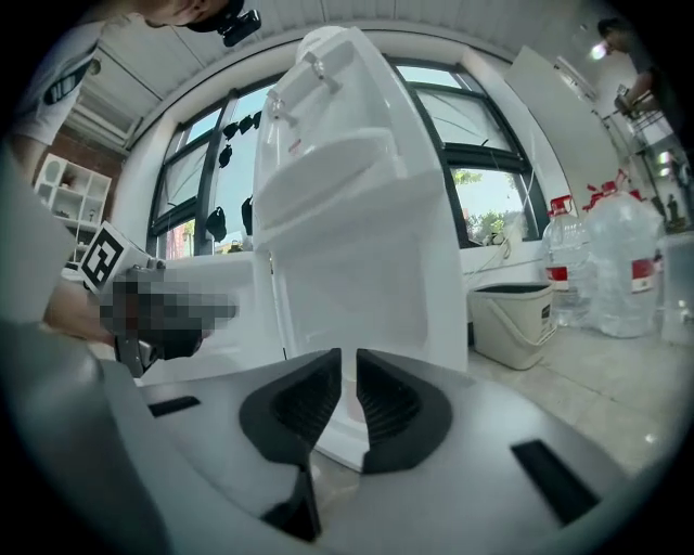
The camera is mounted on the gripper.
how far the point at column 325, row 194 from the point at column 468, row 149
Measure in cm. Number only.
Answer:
137.2
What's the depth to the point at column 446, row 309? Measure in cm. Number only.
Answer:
14.7
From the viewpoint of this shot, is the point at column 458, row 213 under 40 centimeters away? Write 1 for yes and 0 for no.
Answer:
0
